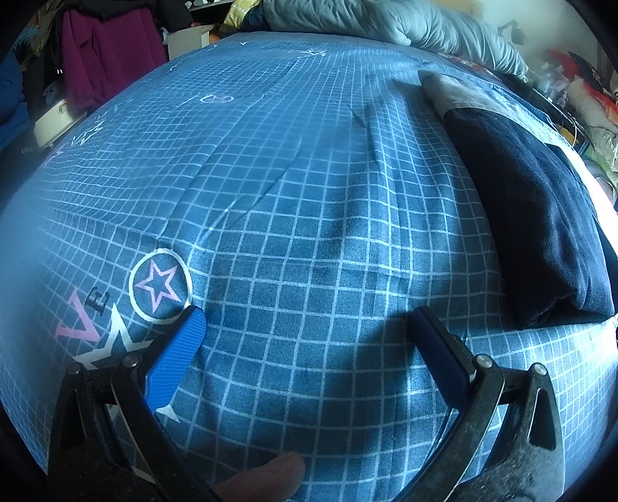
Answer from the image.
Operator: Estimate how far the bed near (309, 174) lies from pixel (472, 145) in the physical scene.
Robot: 14.1 cm.
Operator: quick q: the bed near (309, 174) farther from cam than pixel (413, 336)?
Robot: Yes.
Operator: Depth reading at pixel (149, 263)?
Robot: 11.9 cm.
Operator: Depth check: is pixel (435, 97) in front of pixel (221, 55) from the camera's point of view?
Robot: Yes.
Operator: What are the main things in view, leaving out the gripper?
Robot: a bed with a sheet, a bunched-up cover, folded dark fabric, hanging purple cloth, clutter
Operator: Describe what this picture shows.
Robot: A two-fingered gripper is held over a bed with a blue sheet, with folded dark fabric on the right, a bunched-up cover at the far end, and a fingertip showing at the bottom.
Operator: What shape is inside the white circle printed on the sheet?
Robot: a pink star outline
